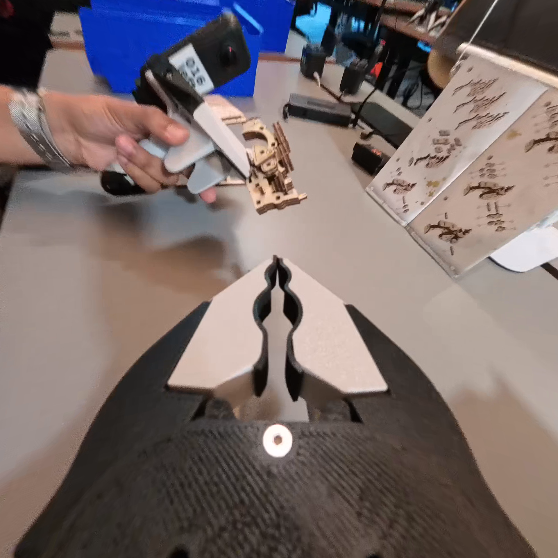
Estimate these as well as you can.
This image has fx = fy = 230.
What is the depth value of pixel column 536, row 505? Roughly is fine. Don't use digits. Sixteen centimetres
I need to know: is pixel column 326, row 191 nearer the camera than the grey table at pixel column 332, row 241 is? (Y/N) N
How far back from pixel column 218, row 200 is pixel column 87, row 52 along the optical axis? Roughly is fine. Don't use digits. Seven centimetres
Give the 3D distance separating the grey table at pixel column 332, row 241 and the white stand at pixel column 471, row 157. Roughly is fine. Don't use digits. Seventeen centimetres
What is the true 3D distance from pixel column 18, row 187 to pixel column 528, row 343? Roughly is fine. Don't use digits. Fifty-seven centimetres
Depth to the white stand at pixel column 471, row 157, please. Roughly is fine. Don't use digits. Twenty-six centimetres
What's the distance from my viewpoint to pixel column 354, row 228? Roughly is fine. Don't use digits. Thirty centimetres
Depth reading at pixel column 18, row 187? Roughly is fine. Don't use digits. Twenty-seven centimetres
